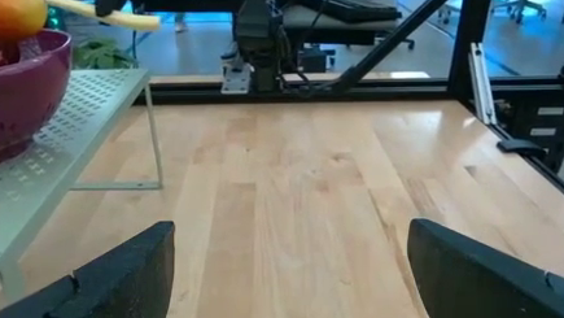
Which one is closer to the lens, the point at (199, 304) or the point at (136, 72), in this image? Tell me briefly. The point at (199, 304), I think.
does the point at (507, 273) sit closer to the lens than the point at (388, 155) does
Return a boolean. True
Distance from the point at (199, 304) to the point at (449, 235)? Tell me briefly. Around 30.8 cm, point to point.
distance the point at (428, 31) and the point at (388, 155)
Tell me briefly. Roughly 385.2 cm.
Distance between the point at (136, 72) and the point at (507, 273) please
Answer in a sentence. It's about 44.6 cm.
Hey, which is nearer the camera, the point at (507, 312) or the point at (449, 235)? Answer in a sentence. It's the point at (507, 312).
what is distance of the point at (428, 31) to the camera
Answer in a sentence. I'd say 406.4 cm.
